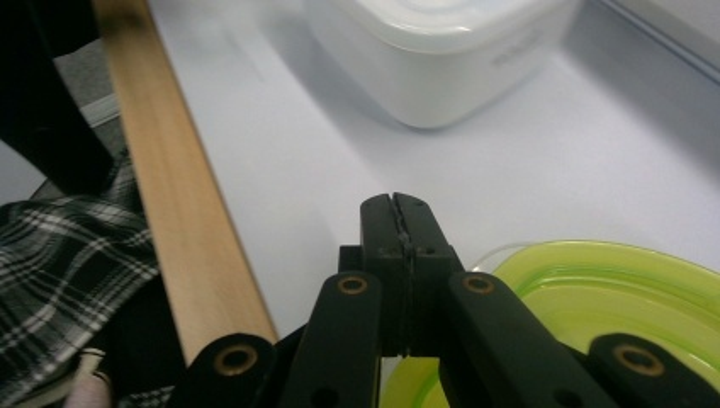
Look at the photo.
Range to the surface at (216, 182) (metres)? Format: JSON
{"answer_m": 0.19}
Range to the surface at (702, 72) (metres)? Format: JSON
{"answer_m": 0.19}
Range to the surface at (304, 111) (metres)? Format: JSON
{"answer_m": 0.20}
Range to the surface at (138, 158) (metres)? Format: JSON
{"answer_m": 0.22}
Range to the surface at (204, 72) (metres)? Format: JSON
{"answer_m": 0.22}
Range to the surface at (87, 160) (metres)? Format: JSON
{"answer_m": 0.37}
